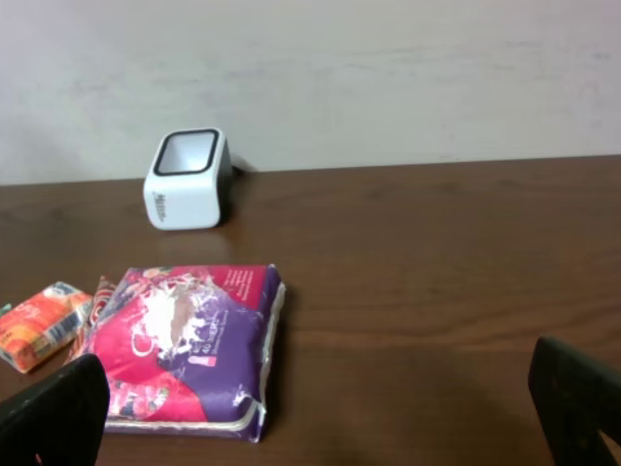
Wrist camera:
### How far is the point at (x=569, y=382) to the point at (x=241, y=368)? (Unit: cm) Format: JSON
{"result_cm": 19.1}

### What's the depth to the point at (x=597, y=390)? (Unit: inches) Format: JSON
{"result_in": 2.9}

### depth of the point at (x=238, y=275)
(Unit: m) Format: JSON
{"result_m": 0.312}

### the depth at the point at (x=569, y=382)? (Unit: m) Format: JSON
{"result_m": 0.082}

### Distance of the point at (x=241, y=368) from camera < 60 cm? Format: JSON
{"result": true}

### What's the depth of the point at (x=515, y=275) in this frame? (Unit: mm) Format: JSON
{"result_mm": 369}

